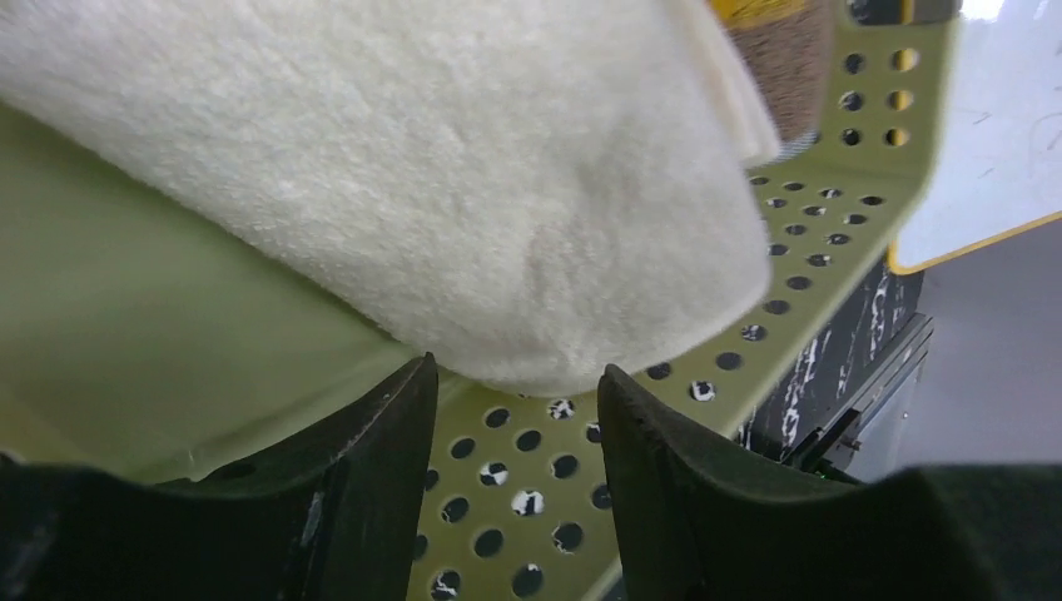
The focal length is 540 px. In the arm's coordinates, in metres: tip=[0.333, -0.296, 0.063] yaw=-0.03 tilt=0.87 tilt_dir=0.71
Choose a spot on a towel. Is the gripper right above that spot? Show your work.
Towel: at (474, 155)
Spot straight below the gripper: (490, 361)
Offset right in the picture ≈ -0.019 m
Offset up in the picture ≈ 0.059 m
Picture right, in the arm's axes = (cos(yaw), sin(yaw)) = (cos(-0.03), sin(-0.03)) = (1.000, -0.030)
Picture up, in the arm's axes = (-sin(yaw), cos(yaw)) = (0.030, 1.000)
Move = offset right × picture right + offset up × picture up = -0.019 × (1.000, -0.030) + 0.059 × (0.030, 1.000) = (-0.017, 0.060) m
New position = tip + move = (0.333, -0.296) + (-0.017, 0.060) = (0.316, -0.236) m
Length of the move = √((-0.017)² + 0.060²) = 0.062 m
Lined up (within 0.02 m)? 0.062 ≥ 0.02, so no
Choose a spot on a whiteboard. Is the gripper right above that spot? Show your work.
Whiteboard: at (993, 188)
Spot straight below the gripper: (490, 361)
Offset right in the picture ≈ 0.408 m
Offset up in the picture ≈ 0.021 m
Picture right, in the arm's axes = (cos(yaw), sin(yaw)) = (cos(-0.03), sin(-0.03)) = (1.000, -0.030)
Picture up, in the arm's axes = (-sin(yaw), cos(yaw)) = (0.030, 1.000)
Move = offset right × picture right + offset up × picture up = 0.408 × (1.000, -0.030) + 0.021 × (0.030, 1.000) = (0.409, 0.009) m
New position = tip + move = (0.333, -0.296) + (0.409, 0.009) = (0.742, -0.287) m
Length of the move = √(0.409² + 0.009²) = 0.409 m
Lined up (within 0.02 m)? 0.409 ≥ 0.02, so no
